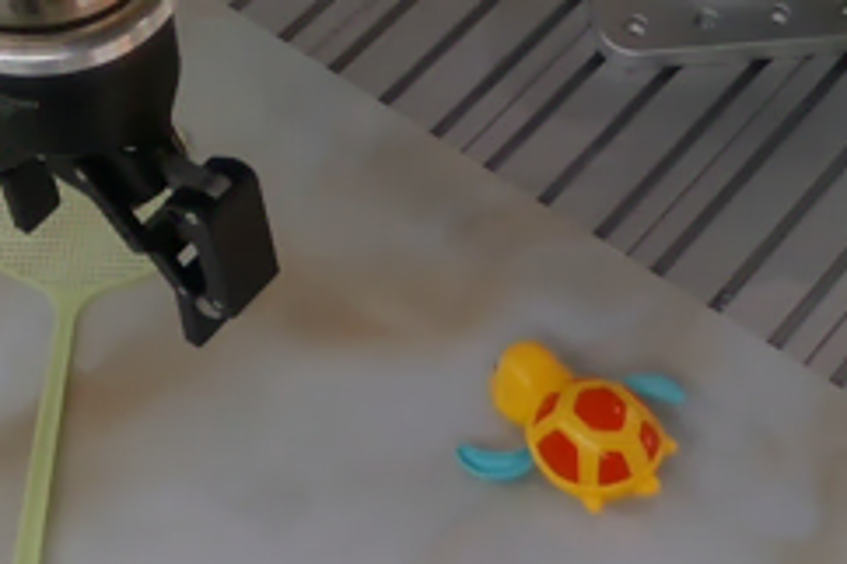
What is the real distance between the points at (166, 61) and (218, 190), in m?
0.045
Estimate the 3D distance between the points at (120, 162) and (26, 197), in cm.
10.8
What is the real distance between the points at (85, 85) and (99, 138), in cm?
2.5
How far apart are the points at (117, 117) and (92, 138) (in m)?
0.011
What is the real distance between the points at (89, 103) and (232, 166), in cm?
5.4
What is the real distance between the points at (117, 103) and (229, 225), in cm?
6.2
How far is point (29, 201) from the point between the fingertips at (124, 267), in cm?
4.6
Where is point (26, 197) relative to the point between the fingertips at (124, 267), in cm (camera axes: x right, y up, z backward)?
-3.8, 2.8, 0.4
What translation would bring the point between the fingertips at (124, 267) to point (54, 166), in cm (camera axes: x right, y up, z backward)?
-1.5, 3.1, 5.9
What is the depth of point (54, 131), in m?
0.522
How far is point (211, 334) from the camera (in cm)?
62.1
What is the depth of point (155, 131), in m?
0.544
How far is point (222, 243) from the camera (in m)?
0.554
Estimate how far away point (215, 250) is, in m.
0.553
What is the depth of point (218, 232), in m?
0.550
